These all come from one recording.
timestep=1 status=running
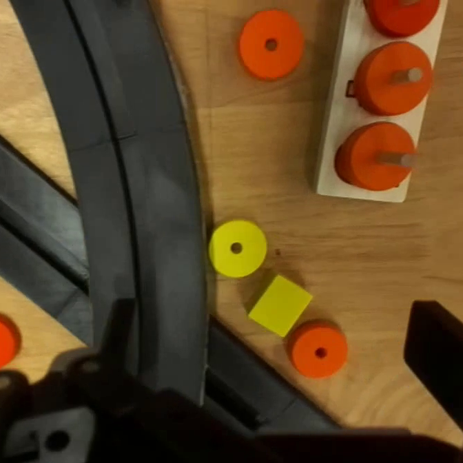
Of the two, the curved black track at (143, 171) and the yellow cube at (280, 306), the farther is the yellow cube.
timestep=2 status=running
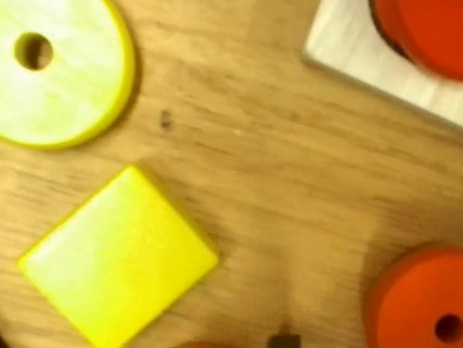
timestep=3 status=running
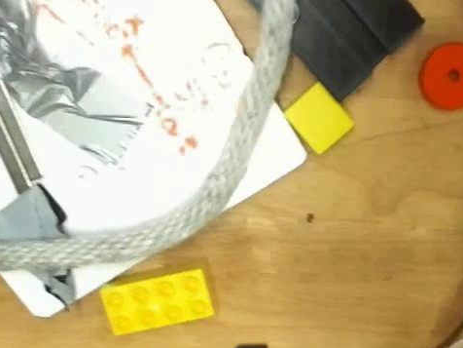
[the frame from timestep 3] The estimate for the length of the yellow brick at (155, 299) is 7 cm.
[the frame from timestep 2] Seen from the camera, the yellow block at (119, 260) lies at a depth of 15 cm.
